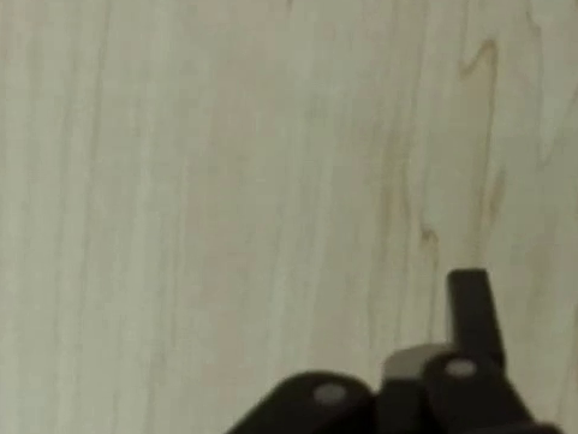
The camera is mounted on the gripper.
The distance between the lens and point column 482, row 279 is 6 in.
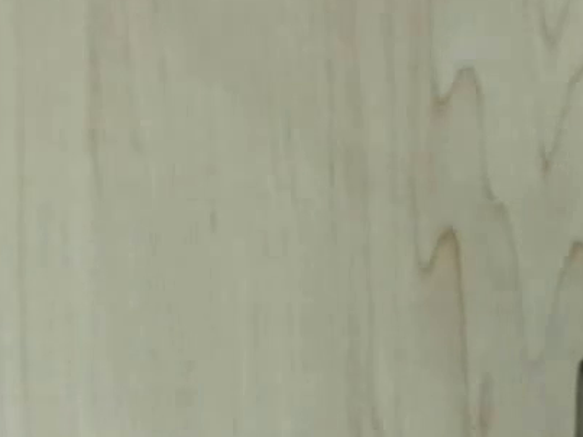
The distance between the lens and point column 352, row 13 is 9 in.
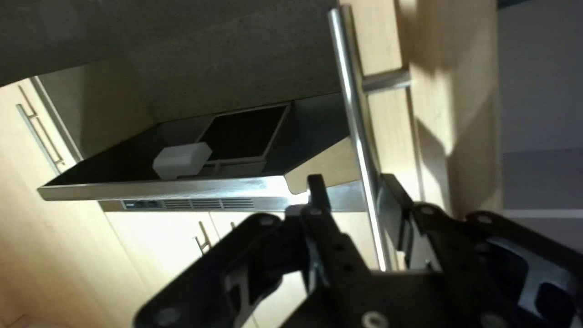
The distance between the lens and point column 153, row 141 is 40 in.
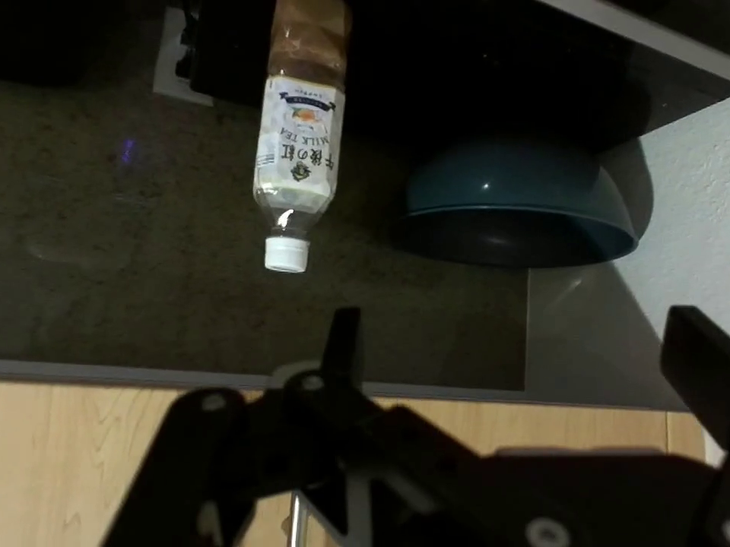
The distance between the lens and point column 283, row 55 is 17 in.
